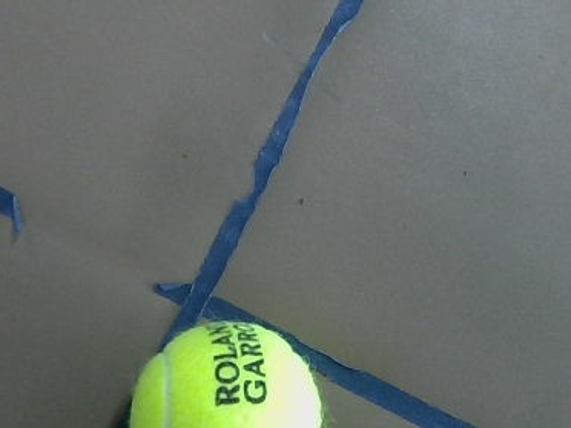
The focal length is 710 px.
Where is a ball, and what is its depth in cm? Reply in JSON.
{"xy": [226, 401], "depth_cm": 23.4}
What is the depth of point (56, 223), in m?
0.309
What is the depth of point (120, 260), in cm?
30.6
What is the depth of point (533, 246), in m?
0.313
